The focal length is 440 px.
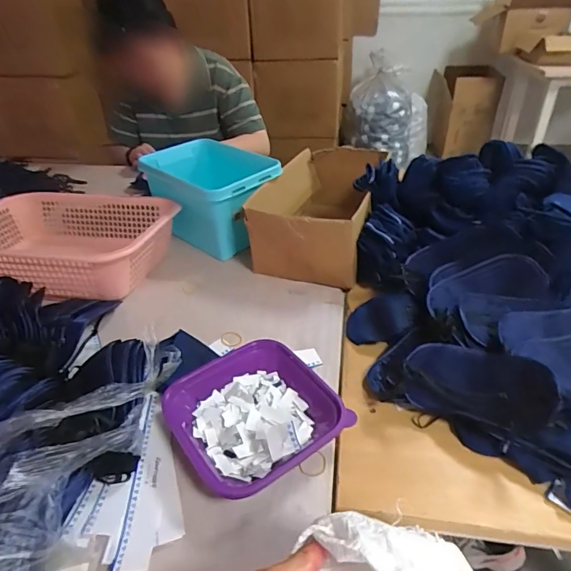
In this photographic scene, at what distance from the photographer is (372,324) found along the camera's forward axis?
2.237ft

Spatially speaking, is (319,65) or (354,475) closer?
(354,475)

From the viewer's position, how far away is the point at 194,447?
525 millimetres

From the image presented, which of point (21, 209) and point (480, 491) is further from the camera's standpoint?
point (21, 209)

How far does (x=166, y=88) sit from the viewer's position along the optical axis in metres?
1.480

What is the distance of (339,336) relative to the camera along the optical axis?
689mm

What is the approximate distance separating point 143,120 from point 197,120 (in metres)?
0.182

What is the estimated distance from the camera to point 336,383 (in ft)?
2.067

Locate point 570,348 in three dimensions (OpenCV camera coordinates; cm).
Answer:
(36.7, 8.1, 57.2)

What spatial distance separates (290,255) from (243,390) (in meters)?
0.291

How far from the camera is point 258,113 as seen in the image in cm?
140.9

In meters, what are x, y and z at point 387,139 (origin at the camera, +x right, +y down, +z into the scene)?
(0.601, -0.865, 2.626)

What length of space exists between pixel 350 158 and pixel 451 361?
57.8 centimetres

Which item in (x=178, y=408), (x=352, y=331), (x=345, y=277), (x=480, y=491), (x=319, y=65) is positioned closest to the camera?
(x=480, y=491)

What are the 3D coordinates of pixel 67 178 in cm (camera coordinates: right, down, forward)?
(-59.0, -28.8, 120.1)

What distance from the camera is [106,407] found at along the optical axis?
49.1 centimetres

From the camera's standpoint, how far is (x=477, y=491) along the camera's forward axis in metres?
0.494

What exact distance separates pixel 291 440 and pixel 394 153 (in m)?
2.504

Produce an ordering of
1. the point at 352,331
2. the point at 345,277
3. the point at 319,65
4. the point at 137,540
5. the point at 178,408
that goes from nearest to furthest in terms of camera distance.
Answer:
the point at 137,540
the point at 178,408
the point at 352,331
the point at 345,277
the point at 319,65

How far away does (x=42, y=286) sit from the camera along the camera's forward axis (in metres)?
0.741

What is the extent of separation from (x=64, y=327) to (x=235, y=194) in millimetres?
368

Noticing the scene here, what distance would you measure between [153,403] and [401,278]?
41.7cm

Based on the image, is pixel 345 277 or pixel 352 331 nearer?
pixel 352 331
